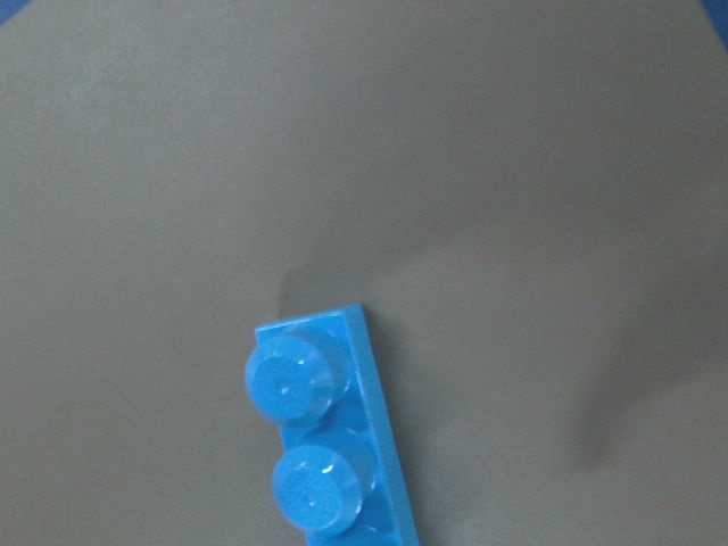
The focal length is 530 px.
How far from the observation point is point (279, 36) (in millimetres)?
180

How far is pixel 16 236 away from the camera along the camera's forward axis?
0.214 m

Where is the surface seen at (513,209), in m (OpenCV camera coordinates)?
(0.047, -0.021, 0.166)

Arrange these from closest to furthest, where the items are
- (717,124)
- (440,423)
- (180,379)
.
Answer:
(717,124), (440,423), (180,379)

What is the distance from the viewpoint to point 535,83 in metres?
0.162

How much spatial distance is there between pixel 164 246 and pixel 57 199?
0.051m

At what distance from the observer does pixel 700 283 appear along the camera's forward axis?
0.508ft

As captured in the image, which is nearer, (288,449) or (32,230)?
(288,449)

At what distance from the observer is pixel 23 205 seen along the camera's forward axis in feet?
0.695

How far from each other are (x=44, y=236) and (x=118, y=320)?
4.6cm

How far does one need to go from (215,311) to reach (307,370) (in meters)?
0.060

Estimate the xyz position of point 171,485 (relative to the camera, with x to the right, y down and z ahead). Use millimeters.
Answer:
(-75, 81, 206)

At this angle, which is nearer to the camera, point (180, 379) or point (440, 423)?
point (440, 423)

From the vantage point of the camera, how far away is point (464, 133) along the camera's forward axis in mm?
168

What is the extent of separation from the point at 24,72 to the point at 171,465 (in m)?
0.165

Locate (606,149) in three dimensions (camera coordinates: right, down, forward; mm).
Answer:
(72, -38, 158)

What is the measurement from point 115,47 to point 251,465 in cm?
16.4

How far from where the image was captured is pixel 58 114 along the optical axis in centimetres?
20.4

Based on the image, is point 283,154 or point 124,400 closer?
point 283,154

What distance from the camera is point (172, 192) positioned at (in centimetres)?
19.5

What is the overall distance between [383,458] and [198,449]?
0.079 metres

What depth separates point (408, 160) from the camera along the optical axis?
0.173 metres

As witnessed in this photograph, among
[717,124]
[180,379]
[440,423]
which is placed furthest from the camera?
[180,379]
